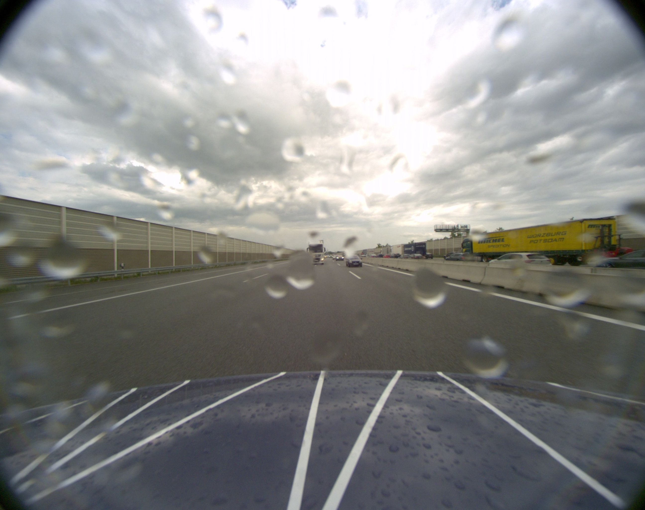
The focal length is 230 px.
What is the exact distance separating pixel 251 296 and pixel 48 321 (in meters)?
5.74

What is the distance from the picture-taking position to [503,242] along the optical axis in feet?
87.2

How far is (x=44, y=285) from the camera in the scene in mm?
15429

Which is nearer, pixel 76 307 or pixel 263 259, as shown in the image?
pixel 76 307

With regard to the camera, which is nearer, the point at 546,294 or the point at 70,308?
the point at 546,294

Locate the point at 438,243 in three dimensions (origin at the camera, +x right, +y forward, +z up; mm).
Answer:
(37920, 74592, 4636)

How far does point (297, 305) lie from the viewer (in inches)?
294

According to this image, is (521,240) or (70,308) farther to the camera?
(521,240)

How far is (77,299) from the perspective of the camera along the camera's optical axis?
10.2 meters

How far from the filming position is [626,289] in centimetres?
534

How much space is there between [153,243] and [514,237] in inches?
1581

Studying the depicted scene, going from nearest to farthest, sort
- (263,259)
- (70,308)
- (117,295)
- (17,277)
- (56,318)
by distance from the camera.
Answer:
1. (56,318)
2. (70,308)
3. (117,295)
4. (17,277)
5. (263,259)

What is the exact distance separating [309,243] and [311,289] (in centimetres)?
2877

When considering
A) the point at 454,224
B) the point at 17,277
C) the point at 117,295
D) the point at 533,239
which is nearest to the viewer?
the point at 117,295

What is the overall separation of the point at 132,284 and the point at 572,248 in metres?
34.6

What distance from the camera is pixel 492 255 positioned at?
29583 mm

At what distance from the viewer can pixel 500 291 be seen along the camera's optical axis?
28.8 ft

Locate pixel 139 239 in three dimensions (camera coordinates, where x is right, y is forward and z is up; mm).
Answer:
(-19087, 23536, 1893)

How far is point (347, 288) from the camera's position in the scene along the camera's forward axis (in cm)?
1081

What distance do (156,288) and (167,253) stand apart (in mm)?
17356

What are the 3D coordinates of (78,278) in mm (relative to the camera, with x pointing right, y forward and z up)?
(-17242, 15936, -1485)

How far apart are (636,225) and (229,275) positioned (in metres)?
47.3

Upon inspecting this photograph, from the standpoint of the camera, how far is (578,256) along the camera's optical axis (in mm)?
19128
